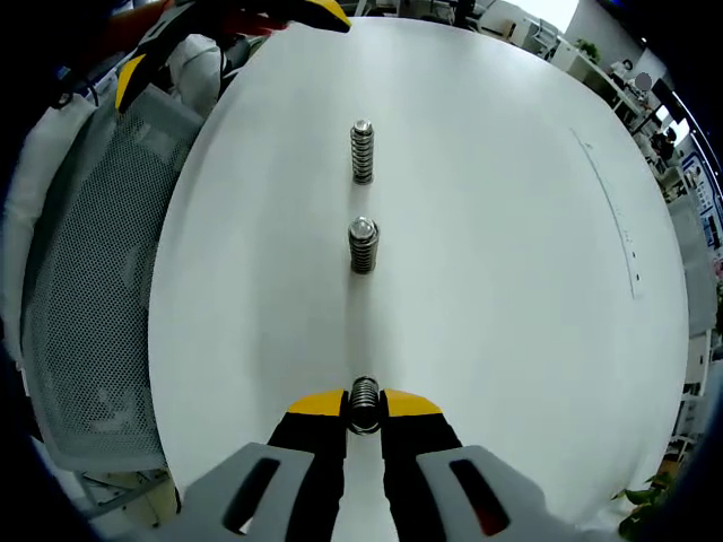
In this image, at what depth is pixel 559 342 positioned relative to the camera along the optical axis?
0.506ft

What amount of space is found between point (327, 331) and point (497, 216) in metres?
0.169

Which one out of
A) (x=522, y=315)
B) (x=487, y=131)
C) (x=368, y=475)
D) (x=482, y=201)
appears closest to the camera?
(x=368, y=475)

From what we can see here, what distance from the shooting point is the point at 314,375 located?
0.496 ft

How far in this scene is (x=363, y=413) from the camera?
98mm

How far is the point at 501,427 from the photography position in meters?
0.140

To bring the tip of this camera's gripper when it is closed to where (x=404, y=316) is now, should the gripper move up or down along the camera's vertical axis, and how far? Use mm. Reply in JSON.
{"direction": "up", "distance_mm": 36}

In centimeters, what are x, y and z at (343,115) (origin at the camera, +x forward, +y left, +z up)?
(20.6, 2.3, 17.2)

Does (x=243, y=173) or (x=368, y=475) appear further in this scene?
(x=243, y=173)

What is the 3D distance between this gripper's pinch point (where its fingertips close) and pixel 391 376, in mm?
29

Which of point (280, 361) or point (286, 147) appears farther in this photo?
point (286, 147)

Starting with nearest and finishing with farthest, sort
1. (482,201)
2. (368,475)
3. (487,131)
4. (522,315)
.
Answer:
1. (368,475)
2. (522,315)
3. (482,201)
4. (487,131)

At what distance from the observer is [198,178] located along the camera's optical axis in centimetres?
19.0

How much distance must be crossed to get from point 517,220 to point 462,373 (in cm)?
14.1

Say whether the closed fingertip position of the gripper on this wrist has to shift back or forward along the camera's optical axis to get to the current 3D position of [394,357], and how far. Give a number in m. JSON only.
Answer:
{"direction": "forward", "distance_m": 0.029}

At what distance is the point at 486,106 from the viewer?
0.219 meters

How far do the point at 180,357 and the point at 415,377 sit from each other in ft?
0.630

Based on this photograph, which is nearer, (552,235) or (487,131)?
(552,235)

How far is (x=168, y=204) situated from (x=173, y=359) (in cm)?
17.7

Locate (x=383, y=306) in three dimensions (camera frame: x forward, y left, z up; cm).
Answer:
(16.2, -1.2, -1.8)

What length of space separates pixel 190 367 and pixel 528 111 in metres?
0.514

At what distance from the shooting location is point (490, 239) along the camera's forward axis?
0.573 ft

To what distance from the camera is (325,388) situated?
0.149 m

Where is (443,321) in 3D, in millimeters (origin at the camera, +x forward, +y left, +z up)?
(160, -55, -29)

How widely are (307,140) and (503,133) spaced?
0.221 meters

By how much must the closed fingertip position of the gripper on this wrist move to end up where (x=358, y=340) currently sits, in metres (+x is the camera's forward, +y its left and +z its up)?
(0.032, 0.009, 0.021)

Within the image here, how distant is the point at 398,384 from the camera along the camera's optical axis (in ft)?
0.492
